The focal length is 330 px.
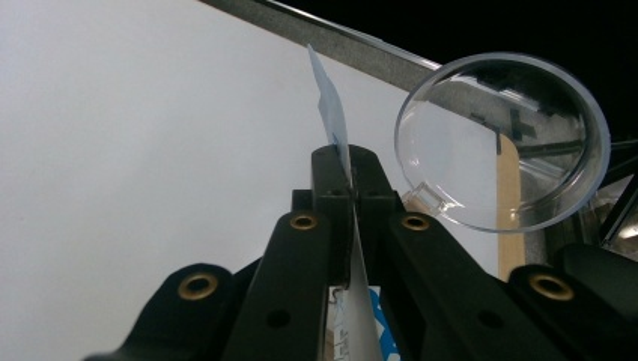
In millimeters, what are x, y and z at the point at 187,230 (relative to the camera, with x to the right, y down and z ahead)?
(-93, 36, 232)

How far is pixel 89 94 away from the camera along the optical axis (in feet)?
0.87

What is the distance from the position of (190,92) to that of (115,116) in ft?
0.21

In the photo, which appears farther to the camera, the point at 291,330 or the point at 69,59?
the point at 69,59

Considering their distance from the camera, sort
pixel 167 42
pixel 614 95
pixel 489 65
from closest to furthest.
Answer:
pixel 489 65 < pixel 167 42 < pixel 614 95

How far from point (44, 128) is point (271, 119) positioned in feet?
0.57

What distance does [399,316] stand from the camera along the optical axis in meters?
0.07

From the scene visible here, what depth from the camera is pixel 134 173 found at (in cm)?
24.2

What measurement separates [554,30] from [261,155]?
3.487 feet

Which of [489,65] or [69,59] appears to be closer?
[489,65]

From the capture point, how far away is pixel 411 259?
65 millimetres

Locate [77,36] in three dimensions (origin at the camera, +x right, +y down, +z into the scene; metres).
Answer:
(-0.214, -0.128, 0.289)

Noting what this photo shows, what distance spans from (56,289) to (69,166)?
0.09 m

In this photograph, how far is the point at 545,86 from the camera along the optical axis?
0.12 metres

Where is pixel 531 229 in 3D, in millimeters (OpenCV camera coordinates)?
(92, 21, 139)

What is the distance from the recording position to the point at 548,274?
0.06 metres

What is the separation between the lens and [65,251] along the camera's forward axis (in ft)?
0.67

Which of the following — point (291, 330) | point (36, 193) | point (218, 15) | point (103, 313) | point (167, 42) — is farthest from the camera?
point (218, 15)

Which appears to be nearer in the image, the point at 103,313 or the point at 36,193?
the point at 103,313

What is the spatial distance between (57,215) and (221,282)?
21.7cm

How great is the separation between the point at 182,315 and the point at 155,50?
31.7 centimetres

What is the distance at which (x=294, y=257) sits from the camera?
0.216 ft

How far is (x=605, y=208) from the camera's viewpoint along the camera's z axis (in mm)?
1416
